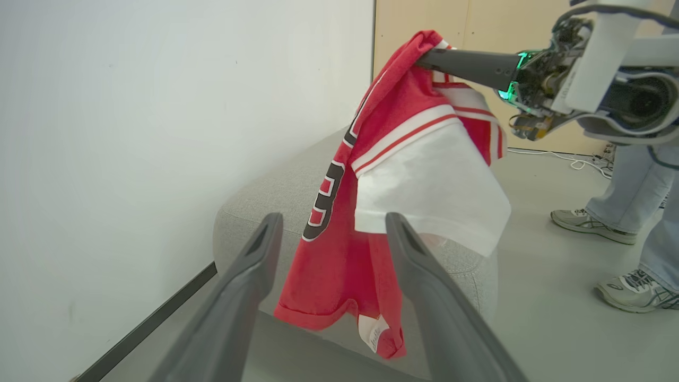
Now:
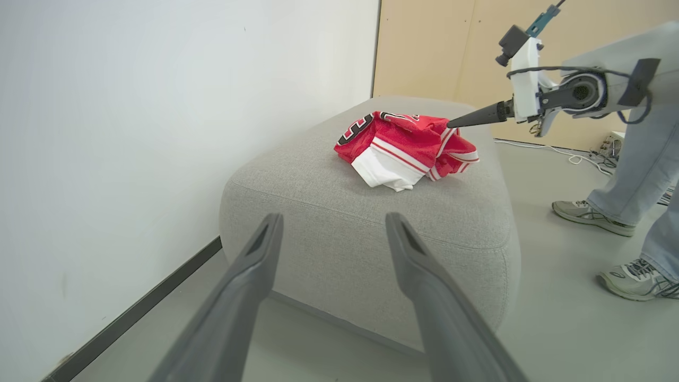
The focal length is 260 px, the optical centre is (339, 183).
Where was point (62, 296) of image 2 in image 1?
[68, 323]
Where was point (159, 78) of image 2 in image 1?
[154, 115]
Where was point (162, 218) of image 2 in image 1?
[161, 245]
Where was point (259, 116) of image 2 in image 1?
[254, 141]
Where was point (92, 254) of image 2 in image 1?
[95, 282]
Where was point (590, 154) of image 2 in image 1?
[593, 158]
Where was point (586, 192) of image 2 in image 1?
[586, 200]
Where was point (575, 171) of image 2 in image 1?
[577, 176]
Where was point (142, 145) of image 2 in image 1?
[140, 178]
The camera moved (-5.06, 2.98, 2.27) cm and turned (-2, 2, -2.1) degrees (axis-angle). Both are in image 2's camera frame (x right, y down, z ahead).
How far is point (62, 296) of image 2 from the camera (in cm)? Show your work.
Match in image 1: (68, 323)
Lens distortion: too large to triangulate
Depth by eye ≈ 41.9 cm
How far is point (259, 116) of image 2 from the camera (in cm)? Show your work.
Match in image 1: (254, 141)
Lens distortion: small
Without the rotation = (254, 141) rotated by (2, -2, 2.1) degrees = (245, 128)
Parallax in x = 245 - 259 = -14 px
Pixels from centre = 245 - 339 = -94 px
Depth = (focal length × move right - pixels from centre × move ahead) / parallax = (260 × (-5.06) - (-94) × 2.27) / (-14) = (-1315.6 - (-213.38)) / (-14) = -1102.22 / (-14) = 78.7 cm
